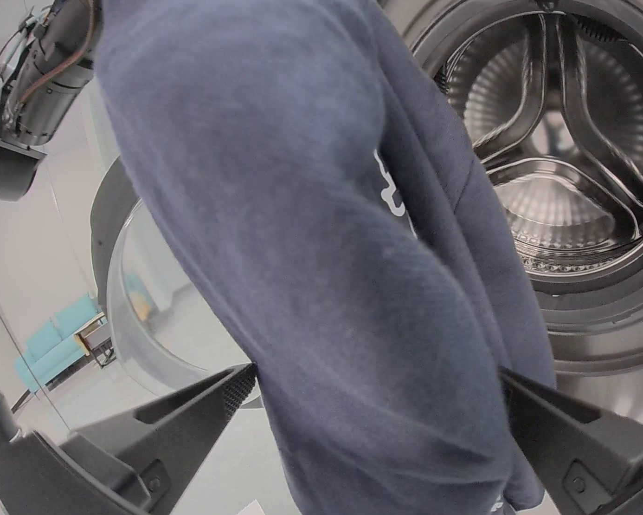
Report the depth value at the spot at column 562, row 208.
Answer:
About 31 centimeters.
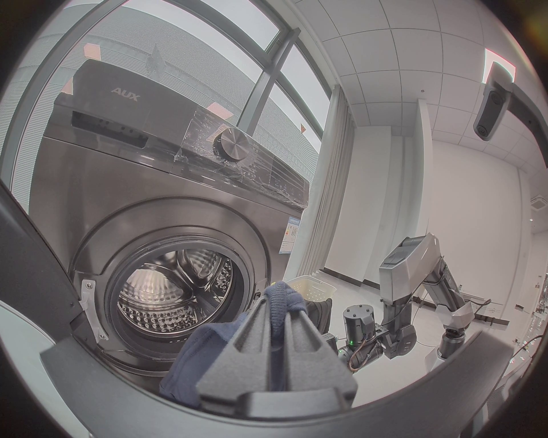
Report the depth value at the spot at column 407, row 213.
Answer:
About 196 centimeters.
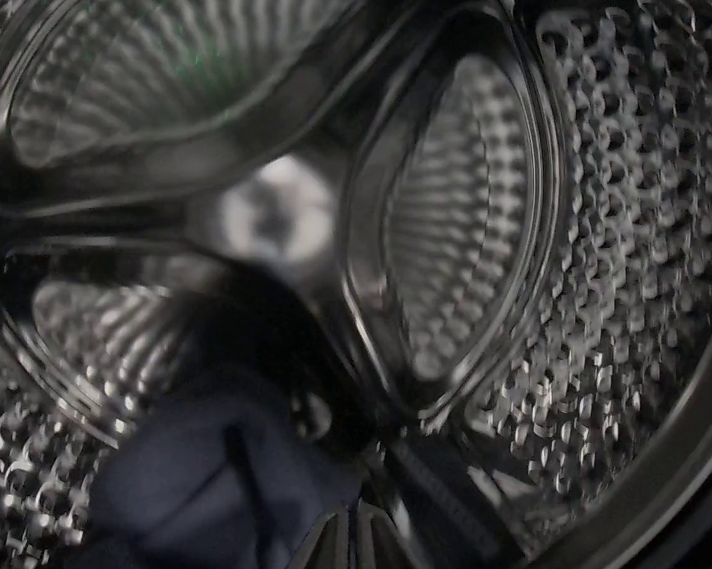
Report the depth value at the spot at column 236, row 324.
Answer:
About 24 centimeters.
